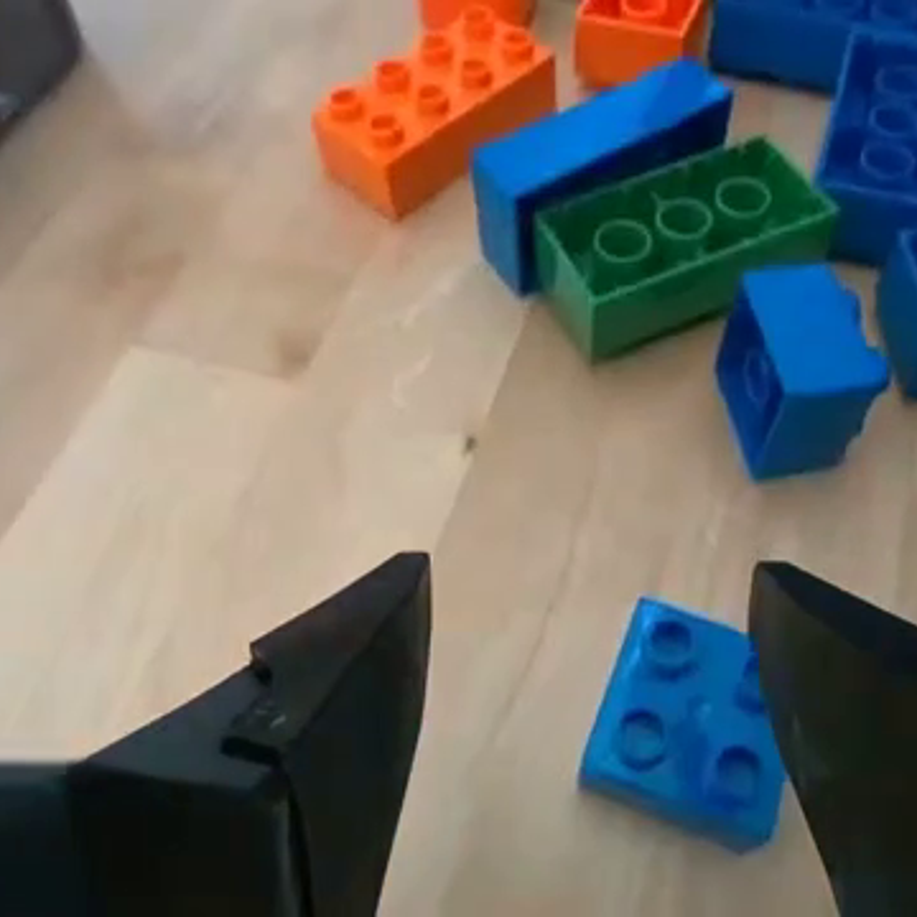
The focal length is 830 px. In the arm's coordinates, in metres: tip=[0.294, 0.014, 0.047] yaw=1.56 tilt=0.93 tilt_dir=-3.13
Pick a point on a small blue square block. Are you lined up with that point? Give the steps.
Small blue square block: at (676, 724)
Spot straight below the gripper: (584, 718)
Gap right in the image ≈ 0.016 m
Gap up in the image ≈ -0.002 m
Image right, in the arm's axes = (cos(yaw), sin(yaw)) = (cos(1.56), sin(1.56)) = (0.011, 1.000)
Image up, in the arm's axes = (-sin(yaw), cos(yaw)) = (-1.000, 0.011)
Move = gap right × image right + gap up × image up = 0.016 × (0.011, 1.000) + (-0.002) × (-1.000, 0.011) = (0.002, 0.016) m
Goal = tip + move = (0.294, 0.014) + (0.002, 0.016) = (0.296, 0.030) m
Distance to move = √(0.002² + 0.016²) = 0.016 m
Lined up (within 0.02 m)? 0.016 < 0.02, so yes
